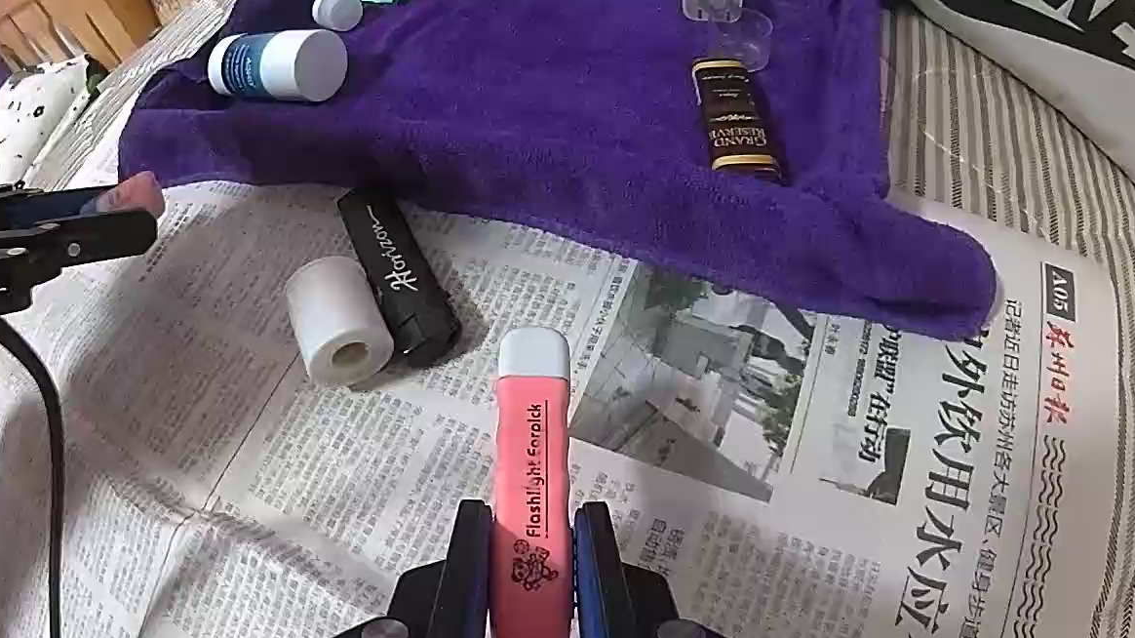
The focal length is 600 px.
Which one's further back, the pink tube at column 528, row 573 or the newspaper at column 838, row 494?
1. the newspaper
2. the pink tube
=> 1.
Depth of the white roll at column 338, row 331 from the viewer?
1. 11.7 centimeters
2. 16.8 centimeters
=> 2.
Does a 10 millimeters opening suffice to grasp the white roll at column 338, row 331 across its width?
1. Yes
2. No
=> 2.
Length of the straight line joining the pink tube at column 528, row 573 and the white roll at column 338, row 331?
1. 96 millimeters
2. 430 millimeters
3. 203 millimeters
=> 1.
